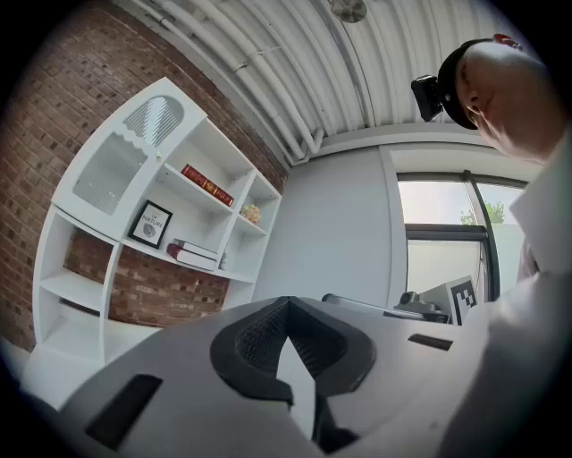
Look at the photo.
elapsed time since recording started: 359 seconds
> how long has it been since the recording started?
359 seconds
> Depth to the red book at column 206, row 186, please. In millimeters, please. Just the number.
534
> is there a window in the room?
yes, there is
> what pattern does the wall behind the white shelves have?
reddish-brown brickwork
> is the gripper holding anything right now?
no, it doesn't appear to be holding anything.
